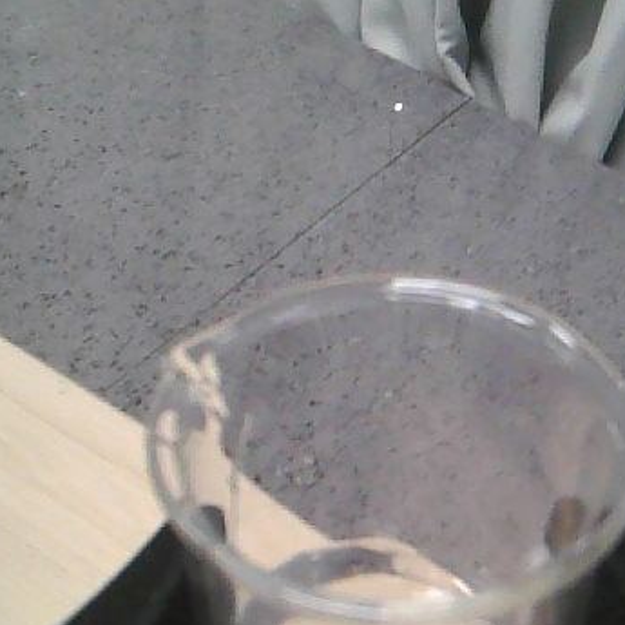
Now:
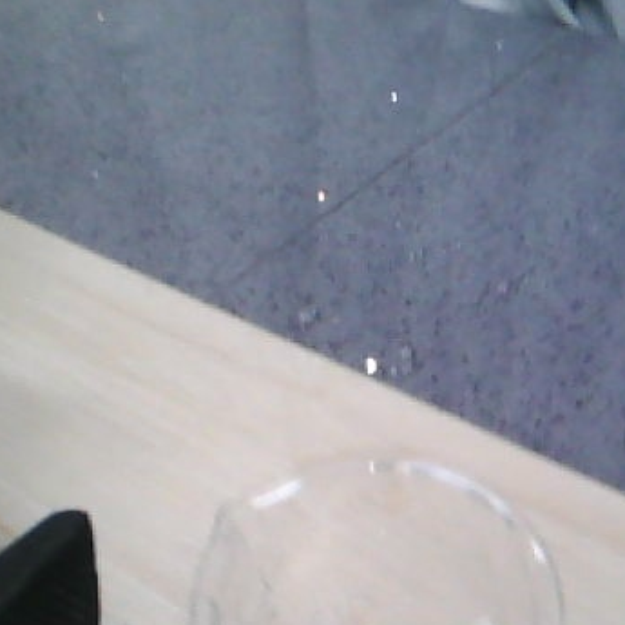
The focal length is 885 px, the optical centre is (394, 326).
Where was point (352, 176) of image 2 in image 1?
[255, 249]
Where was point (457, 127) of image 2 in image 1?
[355, 201]
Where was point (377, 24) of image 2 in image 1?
[283, 61]
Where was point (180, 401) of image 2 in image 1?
[94, 522]
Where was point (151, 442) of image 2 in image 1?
[67, 569]
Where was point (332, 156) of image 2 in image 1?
[235, 221]
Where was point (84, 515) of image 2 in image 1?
on the gripper
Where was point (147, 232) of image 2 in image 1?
[49, 295]
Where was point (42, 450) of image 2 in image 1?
out of view
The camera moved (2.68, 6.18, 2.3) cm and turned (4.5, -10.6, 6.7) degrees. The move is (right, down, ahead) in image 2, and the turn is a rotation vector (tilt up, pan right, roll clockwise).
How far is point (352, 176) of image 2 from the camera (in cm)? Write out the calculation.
Same point in image 1: (255, 249)
Lens distortion: small
With the camera's turn undone = (255, 249) rotated by (-4.5, 10.6, -6.7) degrees = (416, 326)
Parallax in y = 326 - 176 = 150 px
Pixels from centre = 326 - 326 = 0 px
Depth = (focal length * move down - pixels from centre * move ahead) / parallax = (885 * 6.18 - 0 * 2.3) / 150 = (5469.3 - 0) / 150 = 5469.3 / 150 = 36.5 cm
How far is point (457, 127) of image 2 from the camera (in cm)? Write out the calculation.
Same point in image 1: (355, 201)
Lens distortion: small
With the camera's turn undone = (355, 201) rotated by (-4.5, 10.6, -6.7) degrees = (509, 266)
Parallax in y = 266 - 127 = 139 px
Pixels from centre = 266 - 326 = -60 px
Depth = (focal length * move down - pixels from centre * move ahead) / parallax = (885 * 6.18 - (-60) * 2.3) / 139 = (5469.3 - (-138)) / 139 = 5607.3 / 139 = 40.3 cm
